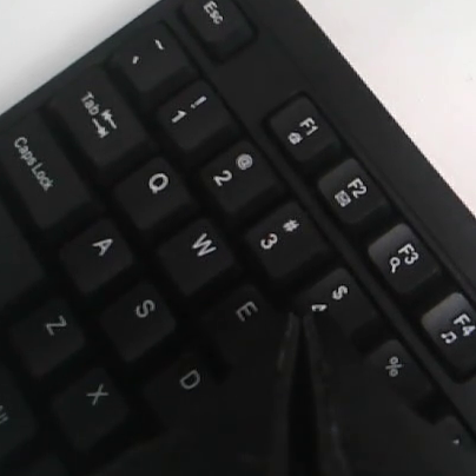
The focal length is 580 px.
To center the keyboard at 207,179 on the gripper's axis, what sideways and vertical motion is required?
left: 21 mm; up: 35 mm
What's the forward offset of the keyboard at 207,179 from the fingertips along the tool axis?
around 33 mm
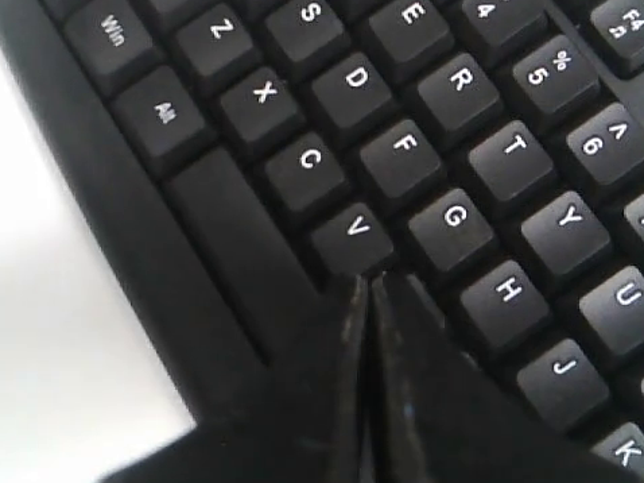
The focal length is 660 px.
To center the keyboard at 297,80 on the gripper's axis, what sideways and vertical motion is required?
left: 15 mm; up: 40 mm
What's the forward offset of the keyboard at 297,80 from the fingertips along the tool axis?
around 50 mm
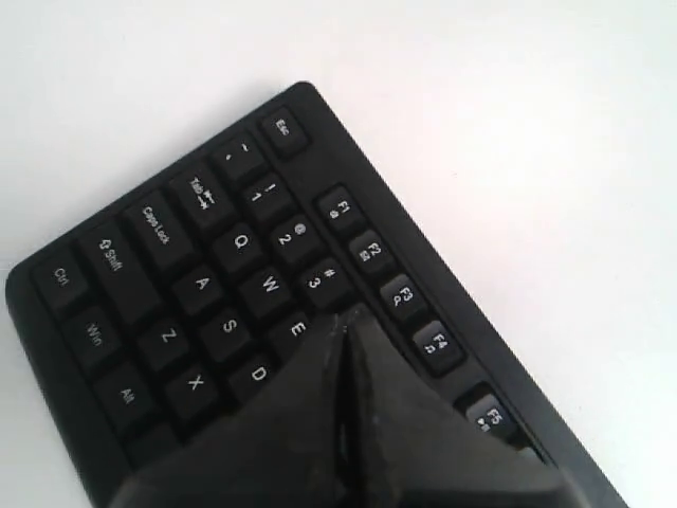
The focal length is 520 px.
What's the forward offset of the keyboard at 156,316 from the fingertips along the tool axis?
around 60 mm
